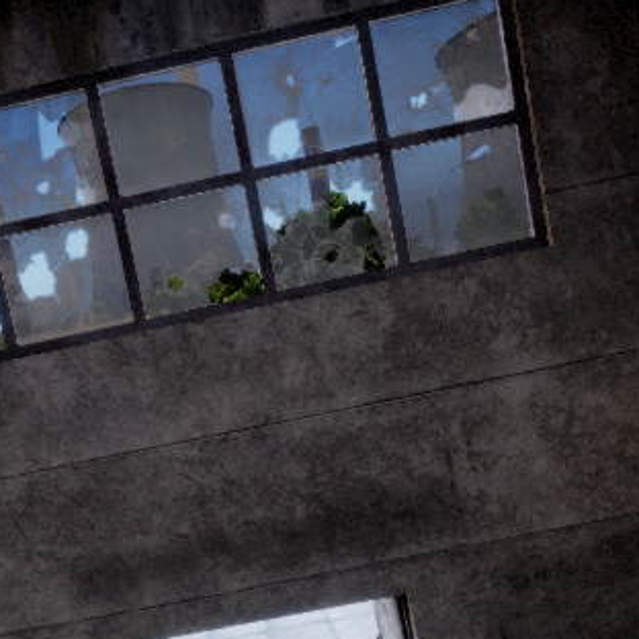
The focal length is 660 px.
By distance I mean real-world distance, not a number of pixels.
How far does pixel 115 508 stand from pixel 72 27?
387 cm

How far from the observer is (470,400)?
5673mm

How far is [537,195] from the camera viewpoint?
5919 mm

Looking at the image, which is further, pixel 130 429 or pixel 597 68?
pixel 597 68

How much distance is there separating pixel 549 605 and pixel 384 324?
108 inches

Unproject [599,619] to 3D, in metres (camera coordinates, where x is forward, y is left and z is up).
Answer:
(5.75, -2.30, -2.56)

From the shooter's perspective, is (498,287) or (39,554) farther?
(498,287)

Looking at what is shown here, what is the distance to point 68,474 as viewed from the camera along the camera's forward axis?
5.07 m

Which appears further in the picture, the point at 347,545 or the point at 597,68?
the point at 597,68

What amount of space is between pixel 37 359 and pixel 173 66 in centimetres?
259

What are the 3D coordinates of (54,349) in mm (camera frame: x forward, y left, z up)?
(5180, 2211, -239)

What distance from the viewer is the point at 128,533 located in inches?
202

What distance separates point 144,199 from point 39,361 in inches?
62.1

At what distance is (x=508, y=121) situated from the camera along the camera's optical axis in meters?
5.91

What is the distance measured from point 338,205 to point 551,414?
30.5 metres

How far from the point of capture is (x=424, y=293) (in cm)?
566

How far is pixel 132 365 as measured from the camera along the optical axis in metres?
5.22

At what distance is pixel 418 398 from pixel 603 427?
1.51m

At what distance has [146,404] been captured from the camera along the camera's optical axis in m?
5.22

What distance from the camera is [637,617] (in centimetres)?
581

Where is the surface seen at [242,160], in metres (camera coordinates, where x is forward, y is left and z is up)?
(5.54, 0.67, 1.25)
